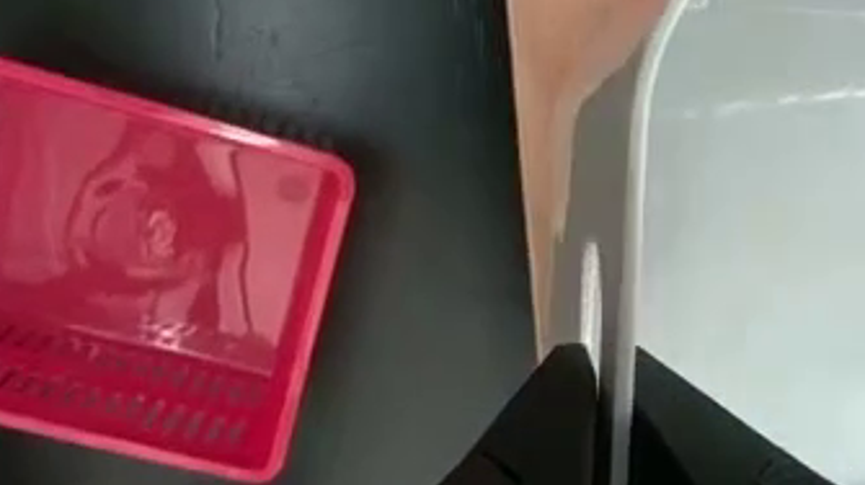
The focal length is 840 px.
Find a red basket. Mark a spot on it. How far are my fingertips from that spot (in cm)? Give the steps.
Where the fingertips would meet: pixel (617, 392), depth ≈ 10.9 cm
Red basket: pixel (71, 243), depth ≈ 31.5 cm
Forward = object depth − fingertip depth = 31.5 − 10.9 = 20.6 cm
Right of the fingertips ≈ -18.5 cm
Down from the fingertips ≈ -2.1 cm
Distance = √(forward² + right² + down²) = √(20.6² + (-18.5)² + (-2.1)²) = 27.8 cm
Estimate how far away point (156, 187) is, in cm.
31.3
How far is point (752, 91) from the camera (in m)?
0.150
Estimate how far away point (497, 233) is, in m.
0.330
